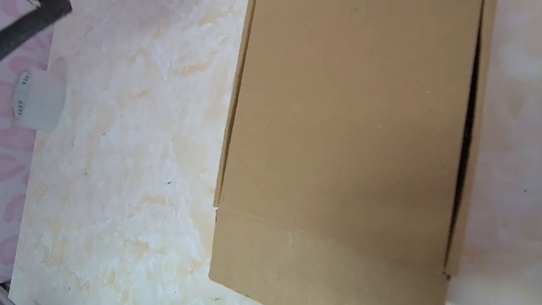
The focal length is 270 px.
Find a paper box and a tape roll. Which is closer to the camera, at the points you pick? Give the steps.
Paper box: pixel (355, 115), depth ≈ 14.9 cm
Tape roll: pixel (37, 100), depth ≈ 44.6 cm
Comparison: 14.9 < 44.6
Closer: paper box
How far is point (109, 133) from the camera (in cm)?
38.5
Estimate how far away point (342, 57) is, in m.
0.157
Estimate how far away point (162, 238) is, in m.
0.300
